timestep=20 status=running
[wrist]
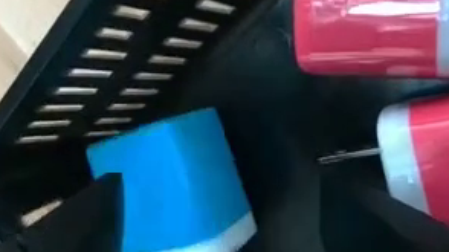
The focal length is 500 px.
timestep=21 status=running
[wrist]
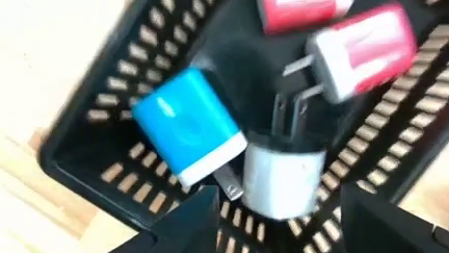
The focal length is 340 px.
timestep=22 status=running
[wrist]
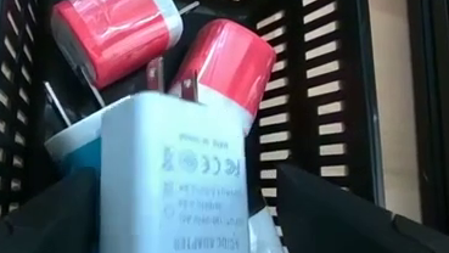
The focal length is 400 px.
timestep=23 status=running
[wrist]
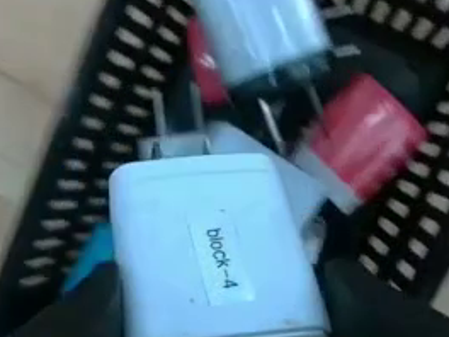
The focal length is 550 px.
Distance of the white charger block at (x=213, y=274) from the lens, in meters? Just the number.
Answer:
0.105
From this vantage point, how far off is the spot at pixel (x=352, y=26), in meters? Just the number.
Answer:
0.190
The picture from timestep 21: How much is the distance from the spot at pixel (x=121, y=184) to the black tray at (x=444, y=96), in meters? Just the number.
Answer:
0.128
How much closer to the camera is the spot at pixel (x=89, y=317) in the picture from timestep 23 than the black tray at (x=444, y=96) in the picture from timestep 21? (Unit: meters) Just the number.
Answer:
0.043
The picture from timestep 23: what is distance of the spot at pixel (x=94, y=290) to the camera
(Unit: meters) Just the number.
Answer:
0.089
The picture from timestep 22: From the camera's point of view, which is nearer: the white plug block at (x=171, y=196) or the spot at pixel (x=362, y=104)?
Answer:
white plug block at (x=171, y=196)
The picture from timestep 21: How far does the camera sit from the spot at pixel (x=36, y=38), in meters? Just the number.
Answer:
0.170
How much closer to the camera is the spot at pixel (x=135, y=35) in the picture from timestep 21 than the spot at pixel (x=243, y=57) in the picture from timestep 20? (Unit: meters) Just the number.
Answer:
0.028
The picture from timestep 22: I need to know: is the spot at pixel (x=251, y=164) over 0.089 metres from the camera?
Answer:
yes
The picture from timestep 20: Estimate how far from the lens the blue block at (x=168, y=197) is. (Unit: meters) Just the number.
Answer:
0.130
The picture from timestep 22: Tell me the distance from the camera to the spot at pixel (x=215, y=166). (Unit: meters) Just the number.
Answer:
0.110
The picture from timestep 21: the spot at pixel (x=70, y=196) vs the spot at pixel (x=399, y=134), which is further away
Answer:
spot at pixel (x=70, y=196)
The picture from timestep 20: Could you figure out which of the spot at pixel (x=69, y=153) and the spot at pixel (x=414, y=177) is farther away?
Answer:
spot at pixel (x=69, y=153)
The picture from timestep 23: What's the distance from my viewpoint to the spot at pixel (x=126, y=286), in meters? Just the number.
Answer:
0.099
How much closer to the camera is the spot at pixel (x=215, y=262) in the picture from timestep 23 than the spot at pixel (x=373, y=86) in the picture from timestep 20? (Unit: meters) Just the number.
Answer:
0.027
